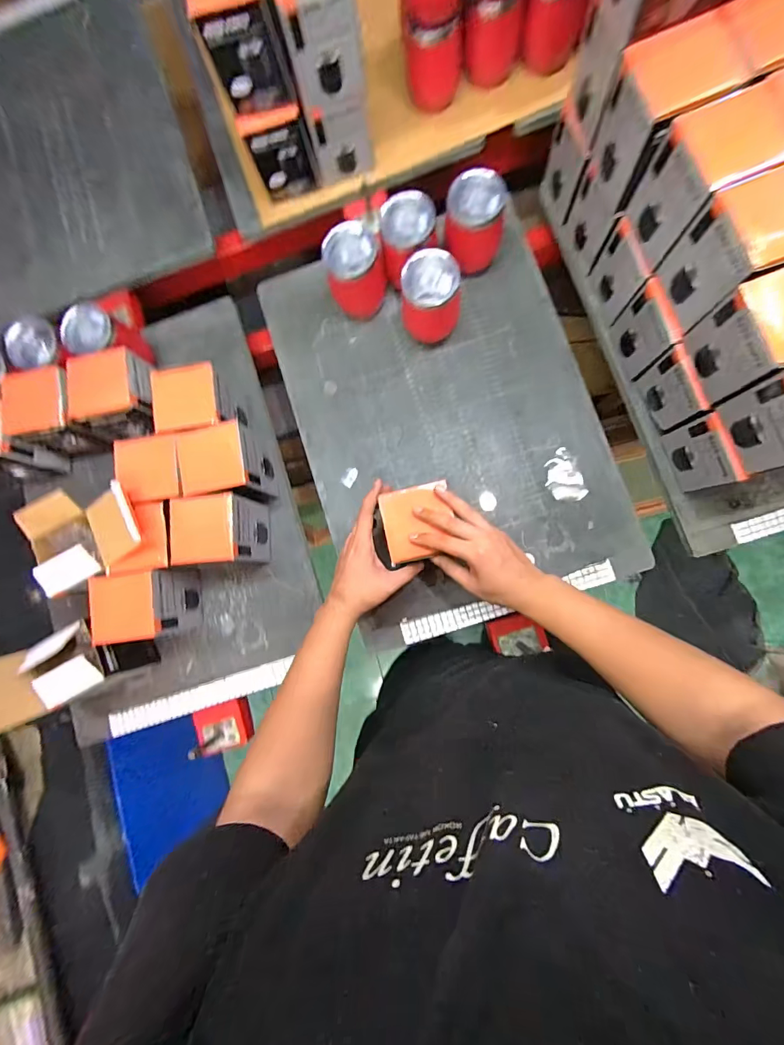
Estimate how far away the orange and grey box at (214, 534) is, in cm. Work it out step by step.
Edges: (168, 529), (270, 530)
True size ≈ 15.0 cm
Size in pixels = √((270 - 168)² + (530 - 529)²) = 102 px
Focal length ≈ 420 px
Distance from the camera = focal length · true size / size in pixels = 420 · 15.0 / 102 = 61.8 cm
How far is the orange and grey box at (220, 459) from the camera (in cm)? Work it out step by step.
Edges: (177, 463), (272, 463)
True size ≈ 14.1 cm
Size in pixels = 272 - 177 = 95 px
Distance from the camera = focal length · true size / size in pixels = 420 · 14.1 / 95 = 62.3 cm
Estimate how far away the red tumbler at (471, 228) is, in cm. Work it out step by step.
Edges: (481, 167), (466, 276)
True size ≈ 16.4 cm
Size in pixels = √((481 - 466)² + (276 - 167)²) = 110 px
Distance from the camera = focal length · true size / size in pixels = 420 · 16.4 / 110 = 62.6 cm
